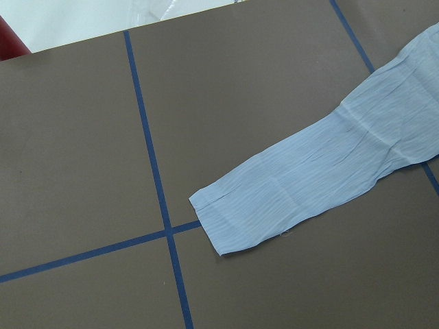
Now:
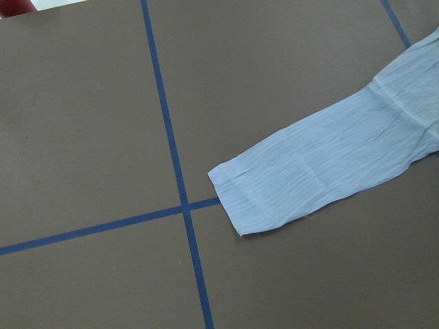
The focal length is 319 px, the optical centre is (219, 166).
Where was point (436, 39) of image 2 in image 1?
[398, 64]
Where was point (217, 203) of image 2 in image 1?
[199, 225]
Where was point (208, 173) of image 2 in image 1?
[190, 198]
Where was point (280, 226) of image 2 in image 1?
[256, 245]
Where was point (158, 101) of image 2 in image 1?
[142, 132]
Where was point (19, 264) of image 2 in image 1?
[14, 291]
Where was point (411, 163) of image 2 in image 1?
[378, 180]
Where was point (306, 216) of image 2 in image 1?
[281, 235]
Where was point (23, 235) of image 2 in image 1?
[18, 263]
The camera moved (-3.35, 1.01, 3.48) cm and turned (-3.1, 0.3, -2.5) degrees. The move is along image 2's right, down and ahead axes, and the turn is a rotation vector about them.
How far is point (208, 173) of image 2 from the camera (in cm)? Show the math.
In image 1: (190, 198)
Lens distortion: small
Corrected for the turn = (190, 198) rotated by (3.1, -0.3, 2.5) degrees = (187, 179)
Shift in x = 187 − 208 = -21 px
Pixels from centre = 187 − 219 = -32 px
Depth = (focal length × move right − pixels from centre × move ahead) ÷ shift = (319 × (-3.35) − (-32) × 3.48) ÷ (-21) = (-1068.65 − (-111.36)) ÷ (-21) = -957.29 ÷ (-21) = 45.6 cm
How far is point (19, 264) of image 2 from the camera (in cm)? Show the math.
In image 1: (14, 291)
Lens distortion: small
Corrected for the turn = (14, 291) rotated by (3.1, -0.3, 2.5) degrees = (11, 263)
Shift in x = 11 − 19 = -8 px, too small to triangulate
Estimated depth ≈ 41.9 cm
